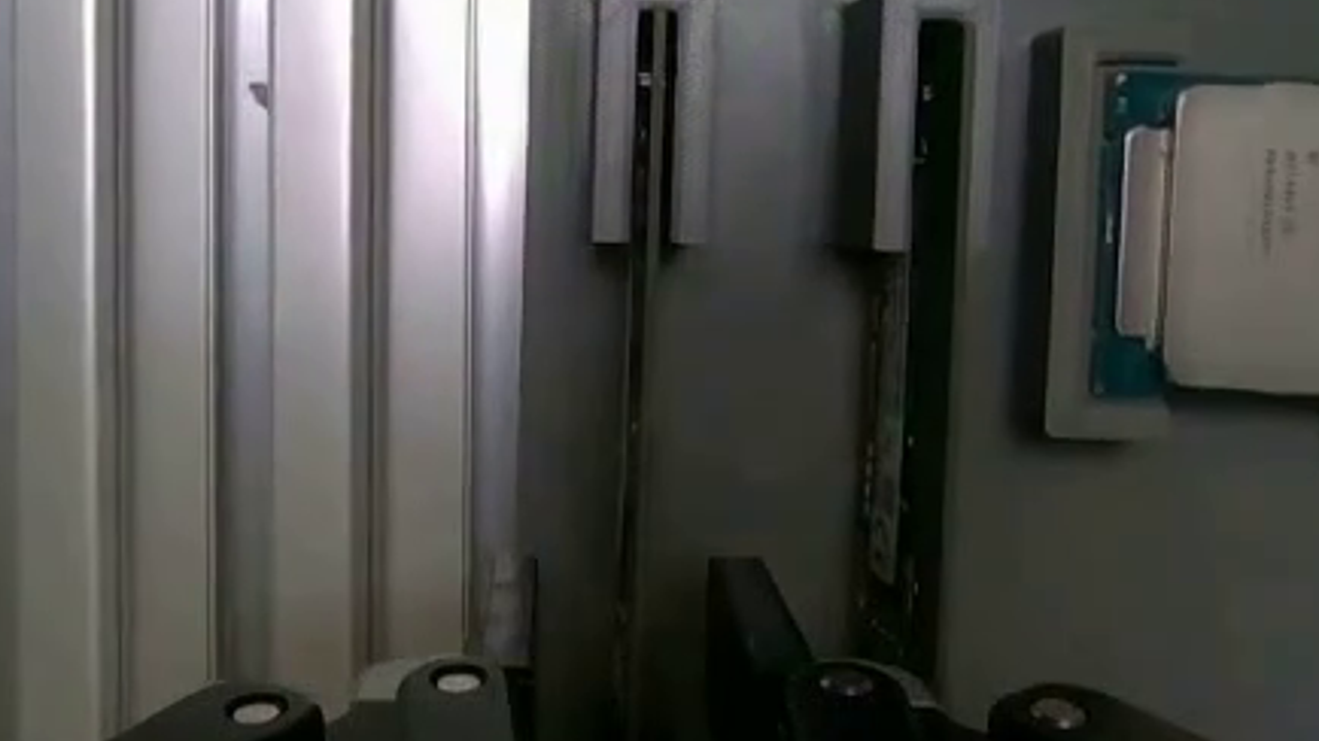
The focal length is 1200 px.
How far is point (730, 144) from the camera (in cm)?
17.6
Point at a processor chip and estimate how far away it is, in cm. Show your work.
Location: (1308, 189)
Edge pixels: (1298, 394), (1314, 85)
Size in pixels = √((1314 - 1298)² + (394 - 85)²) = 309 px
True size ≈ 4.2 cm
Depth = focal length · true size / size in pixels = 1200 · 4.2 / 309 = 16.3 cm
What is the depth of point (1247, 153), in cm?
16.1
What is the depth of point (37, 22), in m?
0.184
